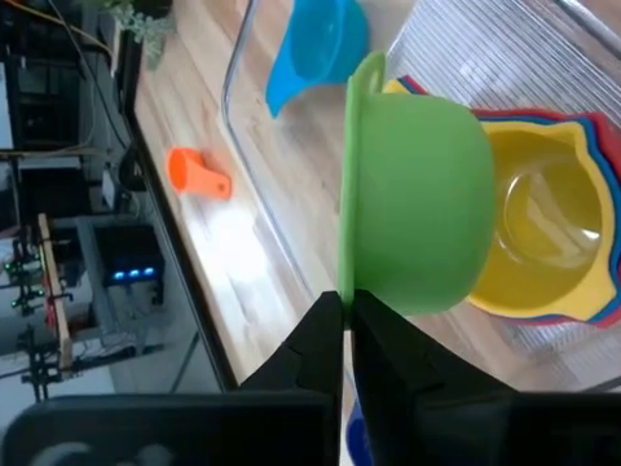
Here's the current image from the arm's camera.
the spot at pixel (52, 89) z distance from camera ... 15 feet
deeper of the spot at pixel (57, 181) and the spot at pixel (139, 271) ... The spot at pixel (57, 181)
the spot at pixel (436, 22) or the spot at pixel (610, 379) in front ... The spot at pixel (610, 379)
depth reading for the spot at pixel (3, 395) ... 12 feet
dist the spot at pixel (57, 181) to the spot at pixel (610, 379) ... 17 feet
distance from the spot at pixel (139, 271) to the spot at pixel (52, 89) ... 8 feet
